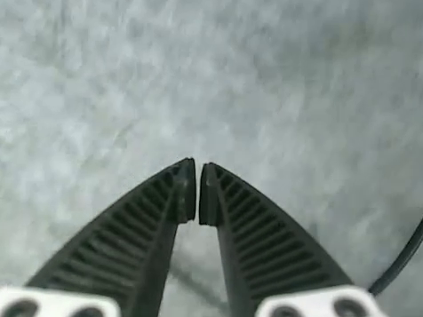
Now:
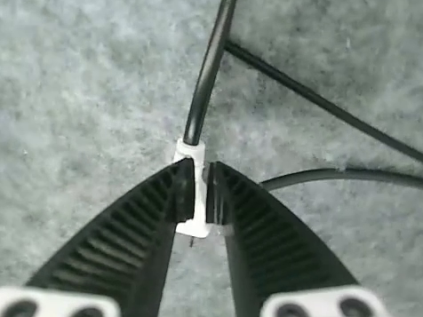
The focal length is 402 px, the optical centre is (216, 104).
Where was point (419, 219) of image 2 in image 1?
out of view
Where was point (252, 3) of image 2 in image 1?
hidden
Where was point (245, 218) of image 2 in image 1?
on the gripper
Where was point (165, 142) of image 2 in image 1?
hidden
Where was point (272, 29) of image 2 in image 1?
hidden
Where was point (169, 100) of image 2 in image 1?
hidden
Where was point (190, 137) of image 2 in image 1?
hidden
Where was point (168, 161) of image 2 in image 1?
hidden
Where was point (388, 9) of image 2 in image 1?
hidden
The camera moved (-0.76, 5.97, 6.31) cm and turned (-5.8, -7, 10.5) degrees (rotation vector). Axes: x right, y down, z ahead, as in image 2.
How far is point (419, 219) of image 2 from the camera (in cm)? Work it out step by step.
Match in image 1: out of view, so can't triangulate
Depth by eye ≈ 16.2 cm
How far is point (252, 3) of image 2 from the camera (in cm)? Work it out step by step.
Match in image 1: hidden, so can't triangulate
Depth by eye ≈ 13.2 cm
